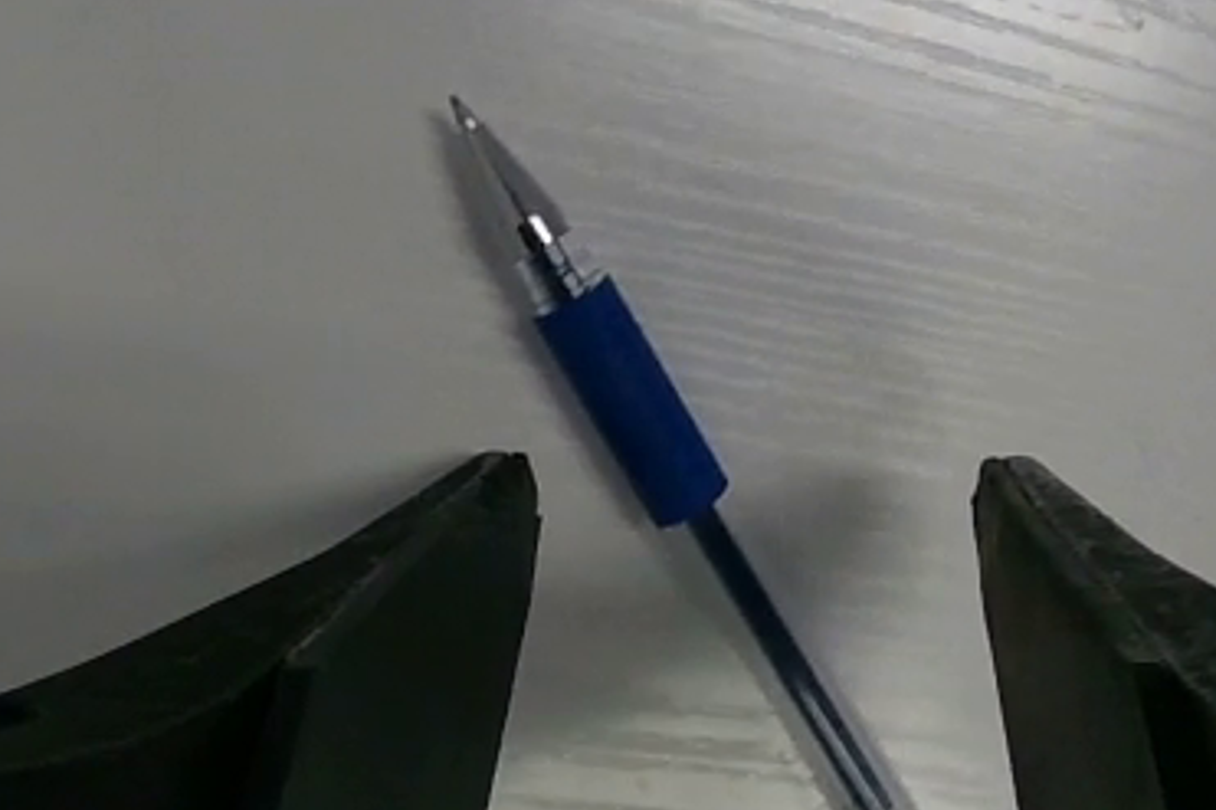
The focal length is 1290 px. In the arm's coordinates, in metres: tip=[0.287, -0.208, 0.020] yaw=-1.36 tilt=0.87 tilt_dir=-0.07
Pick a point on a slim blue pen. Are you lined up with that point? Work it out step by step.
Slim blue pen: at (627, 395)
Where the gripper would land if it went straight down: (734, 473)
Gap right in the image ≈ -0.013 m
Gap up in the image ≈ 0.010 m
Image right, in the arm's axes = (cos(yaw), sin(yaw)) = (cos(-1.36), sin(-1.36)) = (0.209, -0.978)
Image up, in the arm's axes = (-sin(yaw), cos(yaw)) = (0.978, 0.209)
Move = gap right × image right + gap up × image up = -0.013 × (0.209, -0.978) + 0.010 × (0.978, 0.209) = (0.007, 0.015) m
Target = tip + move = (0.287, -0.208) + (0.007, 0.015) = (0.294, -0.193) m
Length of the move = √(0.007² + 0.015²) = 0.017 m
Lined up (within 0.02 m)? 0.017 < 0.02, so yes
